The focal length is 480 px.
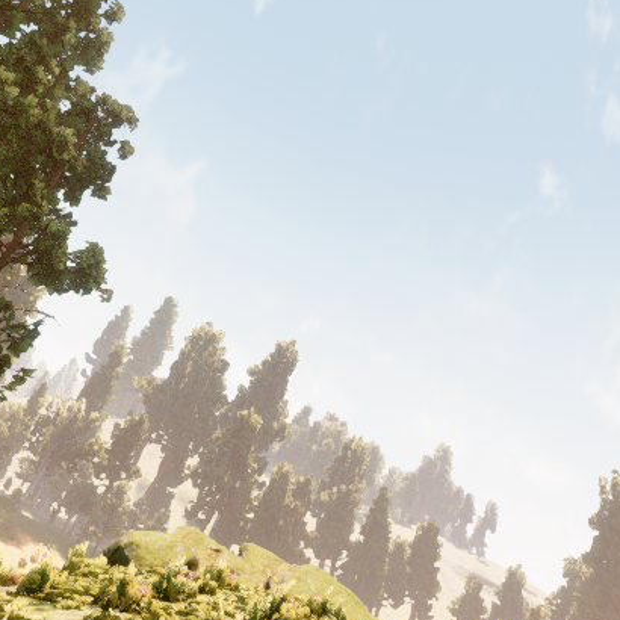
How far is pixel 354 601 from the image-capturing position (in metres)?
14.1

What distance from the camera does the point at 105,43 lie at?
31.5m

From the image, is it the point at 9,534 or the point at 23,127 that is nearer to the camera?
the point at 23,127

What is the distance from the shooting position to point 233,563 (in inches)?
518

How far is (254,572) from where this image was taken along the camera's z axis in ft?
43.5

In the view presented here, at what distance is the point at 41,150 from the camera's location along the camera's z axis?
2575 centimetres

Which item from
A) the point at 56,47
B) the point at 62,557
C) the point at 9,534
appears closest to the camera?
the point at 56,47

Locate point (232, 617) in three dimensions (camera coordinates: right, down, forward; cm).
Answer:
(-106, 389, 636)

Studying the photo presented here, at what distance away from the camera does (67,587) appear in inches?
249

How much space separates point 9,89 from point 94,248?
8714 mm

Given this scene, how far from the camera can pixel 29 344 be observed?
2239cm

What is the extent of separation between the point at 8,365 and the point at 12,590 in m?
17.4

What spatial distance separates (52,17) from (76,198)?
35.2 ft

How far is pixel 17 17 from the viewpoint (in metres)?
23.9

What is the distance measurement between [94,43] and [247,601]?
34557 mm

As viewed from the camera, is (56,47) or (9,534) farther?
(9,534)

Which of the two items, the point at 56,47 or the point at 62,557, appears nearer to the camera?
the point at 56,47

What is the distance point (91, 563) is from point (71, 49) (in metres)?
35.1

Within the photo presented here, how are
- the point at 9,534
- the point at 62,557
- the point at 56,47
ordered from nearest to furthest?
the point at 56,47 < the point at 9,534 < the point at 62,557

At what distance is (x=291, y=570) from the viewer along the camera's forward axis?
533 inches

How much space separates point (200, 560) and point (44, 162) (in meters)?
24.5

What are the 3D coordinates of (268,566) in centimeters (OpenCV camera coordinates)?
(-130, 705, 1392)

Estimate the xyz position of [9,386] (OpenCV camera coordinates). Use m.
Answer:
(-13.27, 3.29, 19.94)
